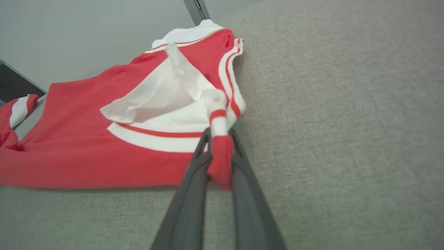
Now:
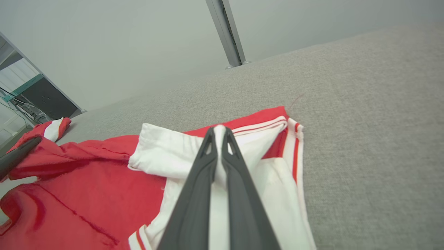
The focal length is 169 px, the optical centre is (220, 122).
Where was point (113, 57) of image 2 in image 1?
[73, 31]
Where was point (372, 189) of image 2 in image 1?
[290, 87]
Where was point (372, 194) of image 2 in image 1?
[290, 90]
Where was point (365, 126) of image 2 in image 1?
[293, 48]
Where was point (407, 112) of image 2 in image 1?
[326, 34]
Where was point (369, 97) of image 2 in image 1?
[300, 29]
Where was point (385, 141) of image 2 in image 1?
[306, 56]
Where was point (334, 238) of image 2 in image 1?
[260, 121]
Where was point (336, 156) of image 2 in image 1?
[268, 72]
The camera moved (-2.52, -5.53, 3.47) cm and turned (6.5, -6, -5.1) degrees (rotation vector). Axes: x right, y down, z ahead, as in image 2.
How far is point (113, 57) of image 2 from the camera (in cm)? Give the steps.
Match in image 1: (73, 31)
Lens distortion: too large to triangulate
Estimated depth ≈ 72.3 cm
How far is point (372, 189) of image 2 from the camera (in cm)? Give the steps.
Match in image 1: (290, 87)
Lens distortion: too large to triangulate
Estimated depth ≈ 11.4 cm
